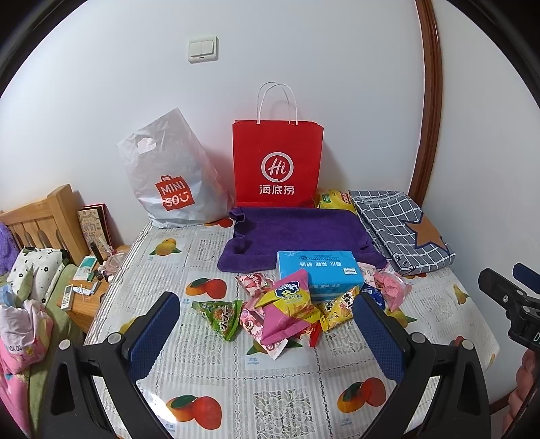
Point <192, 354> sits 271 mm from the camera.
The actual distance between point <394, 240> and point <290, 154> is close to 352 mm.
Looking through the camera, point <394, 240> is about 472 mm away.
Point <392, 313> has a depth from the camera of 334 mm.
